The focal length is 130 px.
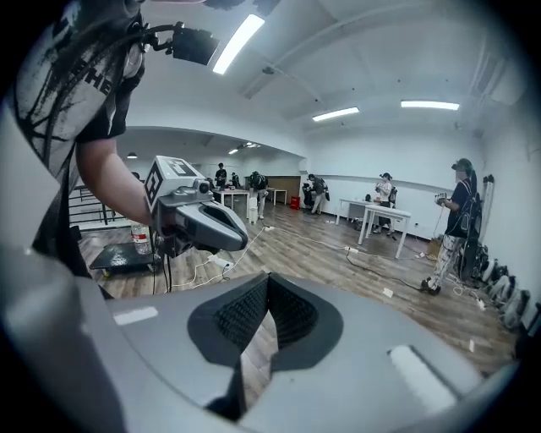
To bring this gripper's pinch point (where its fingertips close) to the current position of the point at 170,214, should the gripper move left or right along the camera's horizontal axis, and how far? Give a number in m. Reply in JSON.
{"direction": "left", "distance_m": 0.130}

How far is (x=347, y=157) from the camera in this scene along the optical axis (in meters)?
3.669

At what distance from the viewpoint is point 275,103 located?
2865 mm

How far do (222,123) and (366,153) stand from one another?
4111 mm

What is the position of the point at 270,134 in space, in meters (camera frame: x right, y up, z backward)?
(-0.009, 2.224, -3.439)

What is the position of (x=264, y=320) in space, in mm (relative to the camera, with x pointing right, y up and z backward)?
(-53, -830, -787)

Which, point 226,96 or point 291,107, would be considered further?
point 291,107

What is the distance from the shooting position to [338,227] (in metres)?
3.131

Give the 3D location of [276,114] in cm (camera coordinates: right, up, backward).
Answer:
(17.0, 291.7, -335.5)

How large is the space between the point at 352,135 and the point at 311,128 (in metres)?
1.423

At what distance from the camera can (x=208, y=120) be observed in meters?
2.300

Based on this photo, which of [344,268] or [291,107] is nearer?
[344,268]

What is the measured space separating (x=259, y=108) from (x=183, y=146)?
12.343 ft

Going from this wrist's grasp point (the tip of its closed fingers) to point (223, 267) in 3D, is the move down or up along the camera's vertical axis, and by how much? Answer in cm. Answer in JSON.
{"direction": "down", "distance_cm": 60.6}

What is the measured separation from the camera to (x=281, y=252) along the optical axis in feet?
6.028

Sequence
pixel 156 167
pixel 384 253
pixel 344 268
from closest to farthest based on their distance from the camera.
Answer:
pixel 156 167 < pixel 344 268 < pixel 384 253

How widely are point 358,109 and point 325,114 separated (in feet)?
2.631

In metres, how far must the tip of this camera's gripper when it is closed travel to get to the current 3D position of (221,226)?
0.085

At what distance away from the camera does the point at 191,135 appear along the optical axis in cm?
445.7

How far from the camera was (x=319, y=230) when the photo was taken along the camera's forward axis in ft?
9.525

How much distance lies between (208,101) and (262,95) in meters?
1.334

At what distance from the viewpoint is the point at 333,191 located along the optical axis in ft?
14.136

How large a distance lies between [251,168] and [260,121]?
2.736 meters

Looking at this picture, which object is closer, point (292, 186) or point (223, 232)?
point (223, 232)

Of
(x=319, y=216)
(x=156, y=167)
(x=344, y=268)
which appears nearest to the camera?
(x=156, y=167)

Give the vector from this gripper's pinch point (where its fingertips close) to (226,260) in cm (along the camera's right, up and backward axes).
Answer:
(-55.8, -57.7, -138.9)

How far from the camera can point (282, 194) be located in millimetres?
6026
